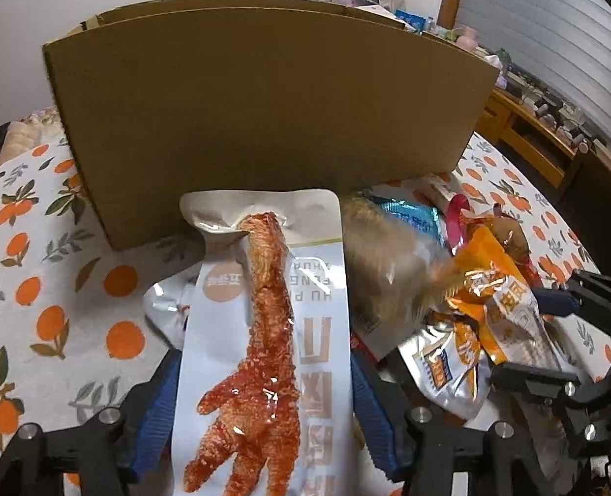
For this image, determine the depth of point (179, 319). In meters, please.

0.119

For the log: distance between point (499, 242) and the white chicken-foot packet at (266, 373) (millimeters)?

169

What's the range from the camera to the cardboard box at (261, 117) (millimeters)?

134

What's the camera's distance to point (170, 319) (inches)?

4.7

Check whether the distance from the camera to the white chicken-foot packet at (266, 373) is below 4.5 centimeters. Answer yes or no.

no

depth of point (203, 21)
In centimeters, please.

8.5

